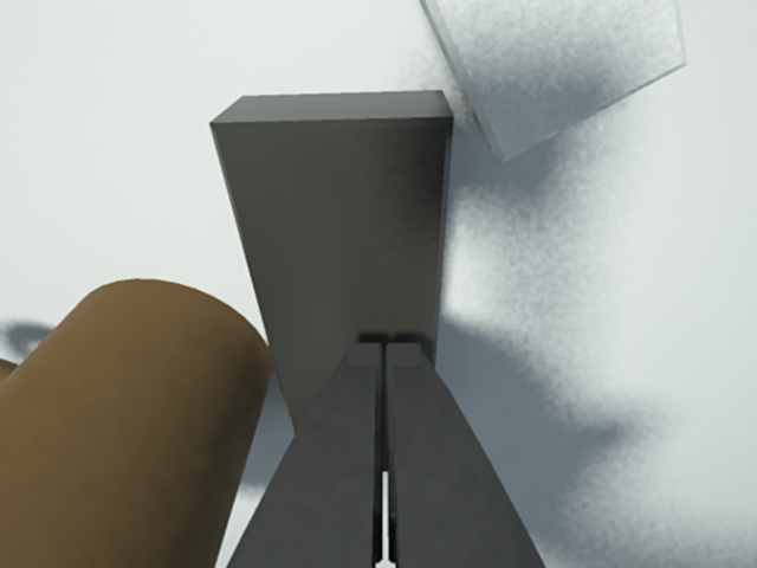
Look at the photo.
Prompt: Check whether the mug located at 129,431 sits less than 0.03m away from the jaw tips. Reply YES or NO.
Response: NO

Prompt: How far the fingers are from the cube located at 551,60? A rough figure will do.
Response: roughly 0.07m

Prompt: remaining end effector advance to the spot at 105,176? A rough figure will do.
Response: roughly 0.03m

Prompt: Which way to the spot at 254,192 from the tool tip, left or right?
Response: left

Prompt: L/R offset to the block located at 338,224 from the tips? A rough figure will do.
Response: left: 0.01m

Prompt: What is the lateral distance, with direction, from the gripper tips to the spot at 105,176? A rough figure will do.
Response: left: 0.07m

